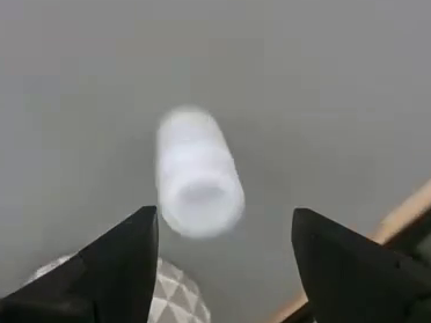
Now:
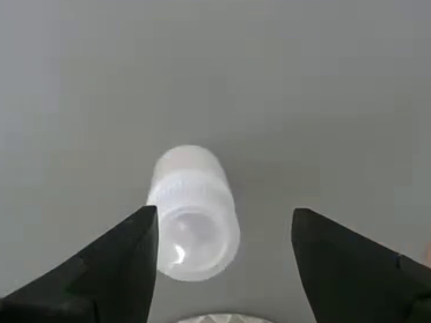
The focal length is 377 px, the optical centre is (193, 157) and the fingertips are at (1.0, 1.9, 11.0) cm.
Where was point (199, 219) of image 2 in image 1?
[205, 188]
